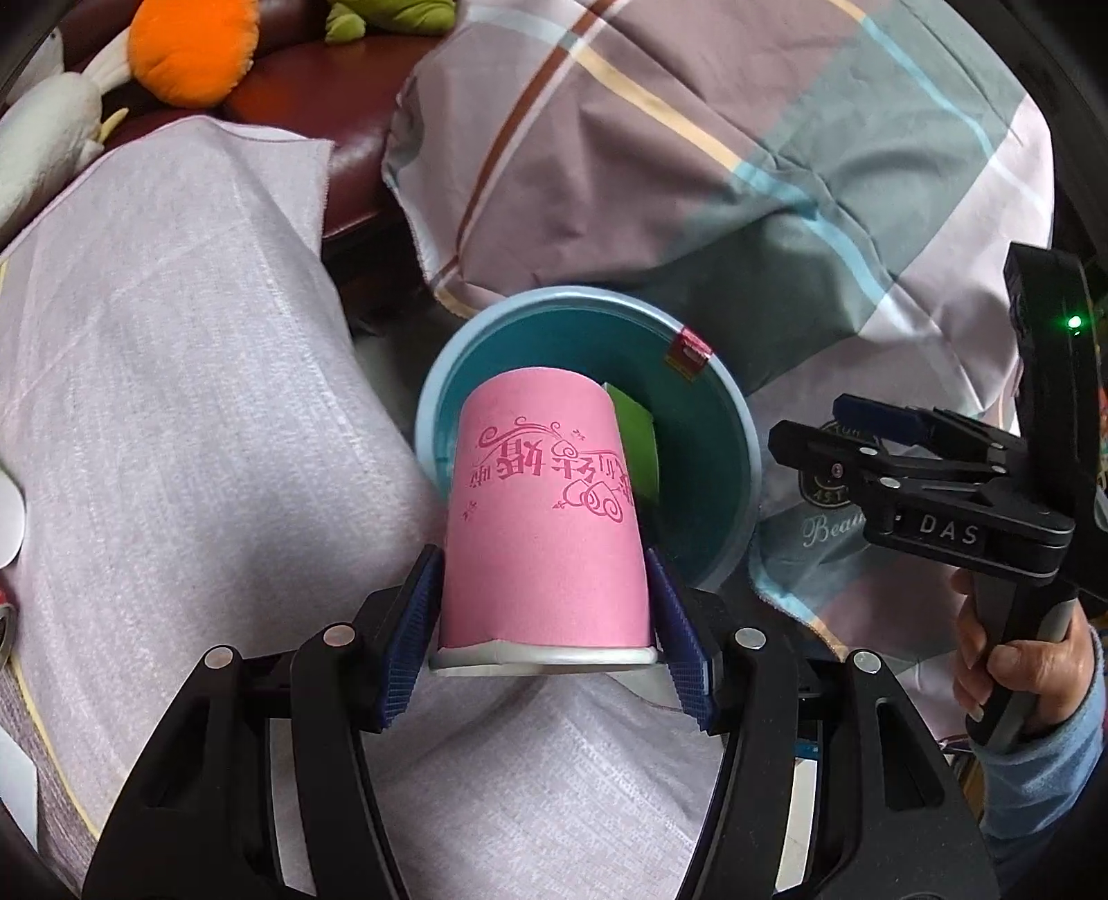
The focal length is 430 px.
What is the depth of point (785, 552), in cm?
28.5
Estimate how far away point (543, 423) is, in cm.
11.1
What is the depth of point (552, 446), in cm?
10.6
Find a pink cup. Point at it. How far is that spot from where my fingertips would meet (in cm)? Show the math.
Where the fingertips would meet: at (542, 561), depth ≈ 13.1 cm
Pink cup: at (544, 588), depth ≈ 8.4 cm
Forward = object depth - fingertip depth = 8.4 - 13.1 = -4.7 cm
Right of the fingertips ≈ 0.1 cm
Down from the fingertips ≈ -0.6 cm
Total distance = √(forward² + right² + down²) = √((-4.7)² + 0.1² + (-0.6)²) = 4.7 cm
